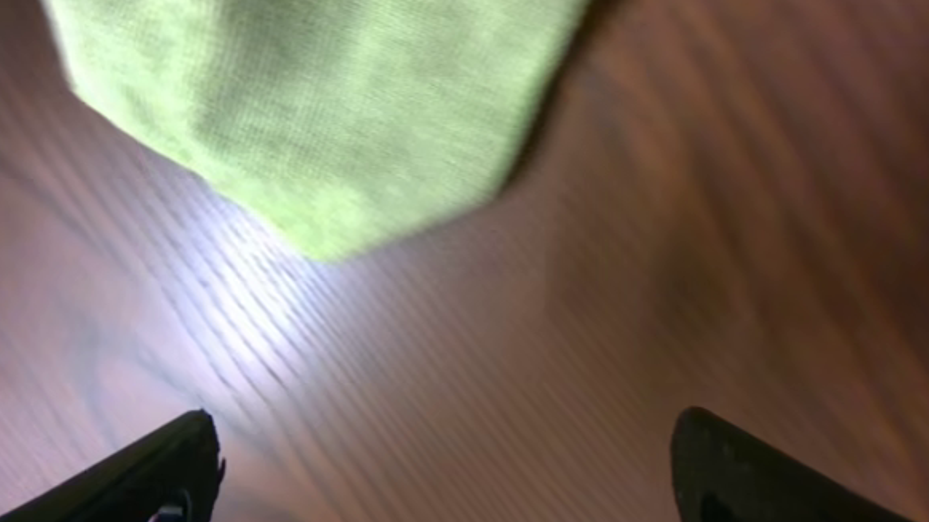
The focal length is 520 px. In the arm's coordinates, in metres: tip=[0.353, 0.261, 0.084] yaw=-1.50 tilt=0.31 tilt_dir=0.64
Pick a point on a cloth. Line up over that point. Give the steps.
Cloth: at (337, 91)
Spot straight below the gripper: (484, 314)
Error right in the picture ≈ -0.048 m
Error up in the picture ≈ 0.076 m
Picture right, in the arm's axes = (cos(yaw), sin(yaw)) = (cos(-1.50), sin(-1.50)) = (0.071, -0.997)
Picture up, in the arm's axes = (-sin(yaw), cos(yaw)) = (0.997, 0.071)
Move = error right × picture right + error up × picture up = -0.048 × (0.071, -0.997) + 0.076 × (0.997, 0.071) = (0.072, 0.053) m
New position = tip + move = (0.353, 0.261) + (0.072, 0.053) = (0.425, 0.314) m
Distance to move = √(0.072² + 0.053²) = 0.089 m
Lined up before moving (within 0.02 m)? 0.089 ≥ 0.02, so no
